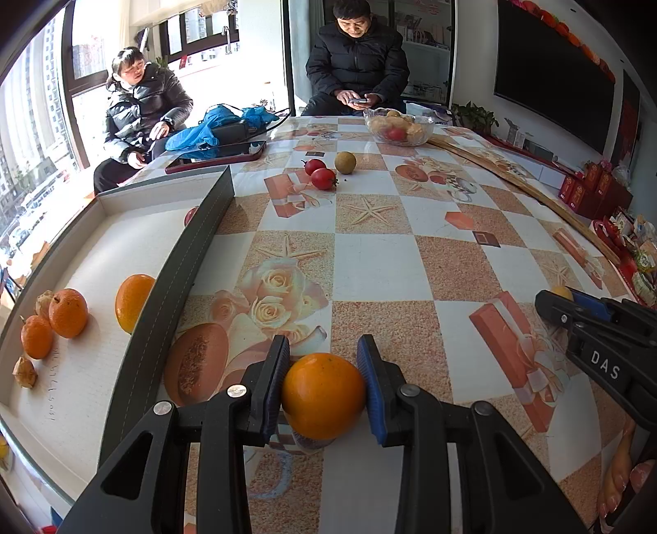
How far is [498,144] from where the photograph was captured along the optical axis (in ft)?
4.842

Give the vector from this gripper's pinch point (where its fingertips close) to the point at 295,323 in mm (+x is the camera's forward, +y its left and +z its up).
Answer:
(9, 15, 11)

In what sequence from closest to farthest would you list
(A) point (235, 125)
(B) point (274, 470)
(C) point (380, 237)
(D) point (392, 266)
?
(B) point (274, 470) → (D) point (392, 266) → (C) point (380, 237) → (A) point (235, 125)

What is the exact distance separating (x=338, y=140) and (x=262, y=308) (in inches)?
13.35

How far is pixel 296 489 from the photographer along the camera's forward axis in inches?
3.13

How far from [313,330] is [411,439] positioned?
87 millimetres

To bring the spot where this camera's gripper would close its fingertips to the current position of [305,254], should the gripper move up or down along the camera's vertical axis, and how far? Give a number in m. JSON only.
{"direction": "up", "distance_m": 0.053}

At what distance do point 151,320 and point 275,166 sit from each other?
24.8 cm

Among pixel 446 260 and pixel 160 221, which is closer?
pixel 446 260

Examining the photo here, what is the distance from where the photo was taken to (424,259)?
173mm

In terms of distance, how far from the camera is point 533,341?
12.1cm

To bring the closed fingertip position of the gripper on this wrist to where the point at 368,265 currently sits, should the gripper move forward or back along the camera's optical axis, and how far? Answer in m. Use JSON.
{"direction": "forward", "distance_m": 0.040}

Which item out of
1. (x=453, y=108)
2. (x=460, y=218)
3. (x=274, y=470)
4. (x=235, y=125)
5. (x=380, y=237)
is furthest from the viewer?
(x=453, y=108)

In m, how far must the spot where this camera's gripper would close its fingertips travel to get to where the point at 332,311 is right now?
0.023

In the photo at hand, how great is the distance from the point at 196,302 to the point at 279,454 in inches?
4.27

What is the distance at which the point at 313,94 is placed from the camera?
1150mm

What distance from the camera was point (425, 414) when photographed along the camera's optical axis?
63mm

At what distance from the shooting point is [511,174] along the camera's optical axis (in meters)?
0.292

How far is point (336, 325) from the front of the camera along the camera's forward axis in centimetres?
13.9

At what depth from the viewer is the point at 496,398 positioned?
0.331 ft

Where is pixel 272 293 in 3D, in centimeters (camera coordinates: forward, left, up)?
(15.5, 3.1, -0.8)

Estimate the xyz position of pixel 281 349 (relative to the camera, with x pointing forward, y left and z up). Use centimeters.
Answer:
(10.4, 1.7, -3.0)

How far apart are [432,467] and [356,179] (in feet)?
0.882

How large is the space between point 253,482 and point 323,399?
0.056 meters

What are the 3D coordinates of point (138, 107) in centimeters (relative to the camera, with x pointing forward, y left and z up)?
(80.4, 95.4, 89.5)

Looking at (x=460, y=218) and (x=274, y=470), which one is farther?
(x=460, y=218)

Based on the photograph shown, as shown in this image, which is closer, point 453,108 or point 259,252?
point 259,252
